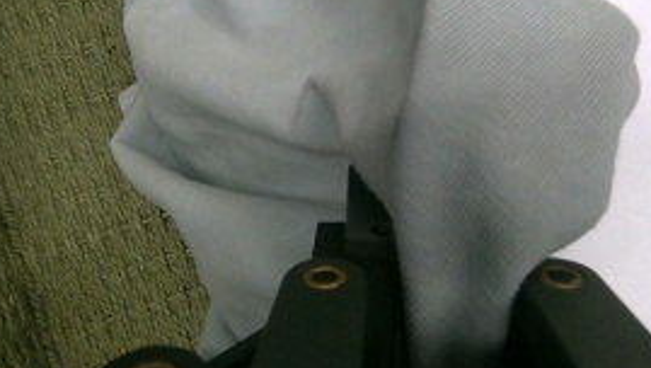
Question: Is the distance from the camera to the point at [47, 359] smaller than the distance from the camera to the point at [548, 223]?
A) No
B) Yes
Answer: A

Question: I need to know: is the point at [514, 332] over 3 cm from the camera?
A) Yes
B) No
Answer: A

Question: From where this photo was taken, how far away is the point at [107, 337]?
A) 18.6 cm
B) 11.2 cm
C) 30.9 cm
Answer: C

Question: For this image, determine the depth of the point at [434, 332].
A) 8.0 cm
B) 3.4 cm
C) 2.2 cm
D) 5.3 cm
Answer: A

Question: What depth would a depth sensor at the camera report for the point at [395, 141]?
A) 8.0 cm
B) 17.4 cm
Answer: A

